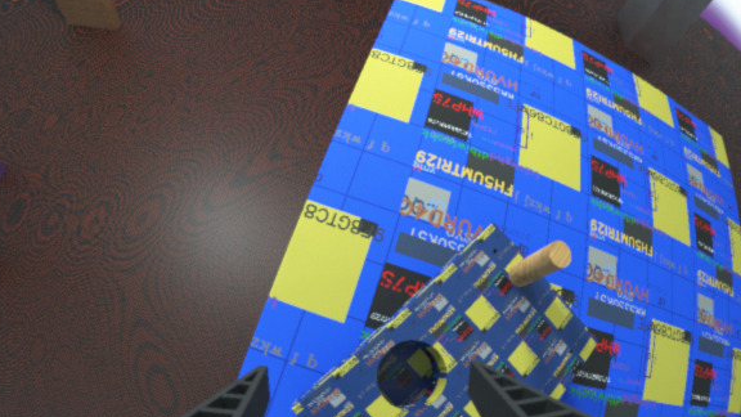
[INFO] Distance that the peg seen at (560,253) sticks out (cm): 6
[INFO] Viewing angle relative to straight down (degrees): 25
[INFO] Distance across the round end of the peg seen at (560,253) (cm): 2
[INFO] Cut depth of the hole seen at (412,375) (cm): 3
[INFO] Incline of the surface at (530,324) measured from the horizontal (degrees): 0
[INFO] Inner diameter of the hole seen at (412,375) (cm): 5
